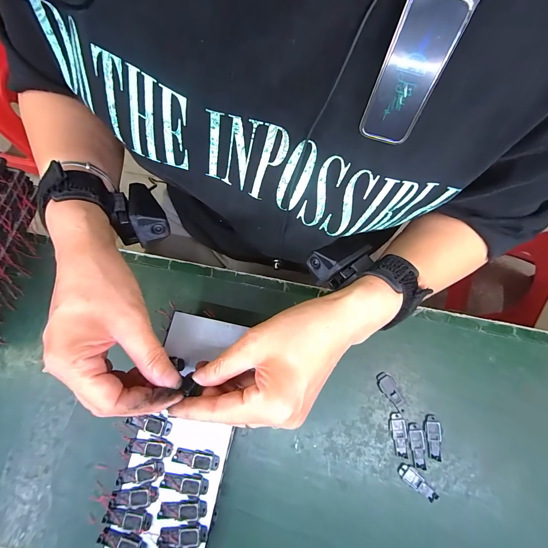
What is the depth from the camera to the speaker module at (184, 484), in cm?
24.5
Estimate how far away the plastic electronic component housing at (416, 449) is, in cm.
28.4
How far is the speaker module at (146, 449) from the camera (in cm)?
25.3
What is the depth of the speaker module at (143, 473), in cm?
24.7
